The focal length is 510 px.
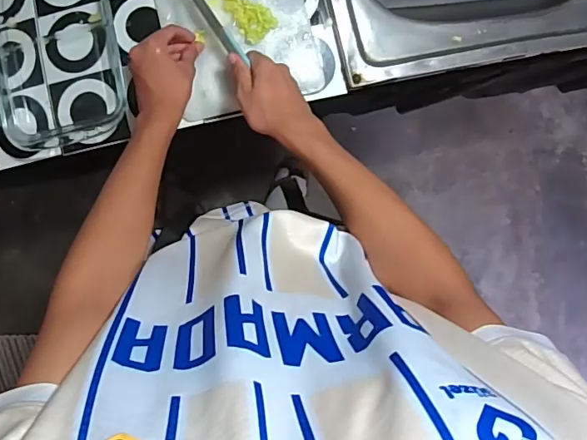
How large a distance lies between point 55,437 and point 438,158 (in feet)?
5.023

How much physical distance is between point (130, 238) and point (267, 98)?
227mm

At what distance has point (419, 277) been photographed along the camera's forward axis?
45.7 cm

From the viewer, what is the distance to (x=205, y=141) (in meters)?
1.502

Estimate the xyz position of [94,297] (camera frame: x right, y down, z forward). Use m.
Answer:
(-0.160, 0.066, 0.392)

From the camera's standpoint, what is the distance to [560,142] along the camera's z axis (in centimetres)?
172.2

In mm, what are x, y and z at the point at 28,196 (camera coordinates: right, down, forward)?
(-817, -60, 1435)

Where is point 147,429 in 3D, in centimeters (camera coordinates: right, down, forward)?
(-7.4, 11.4, 25.0)

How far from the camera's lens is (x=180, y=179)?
1465 mm

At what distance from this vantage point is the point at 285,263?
0.454 m

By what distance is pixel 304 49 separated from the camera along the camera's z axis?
677mm

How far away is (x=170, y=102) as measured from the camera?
56.3cm

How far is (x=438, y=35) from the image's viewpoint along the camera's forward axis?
27.60 inches

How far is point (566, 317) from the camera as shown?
70.84 inches
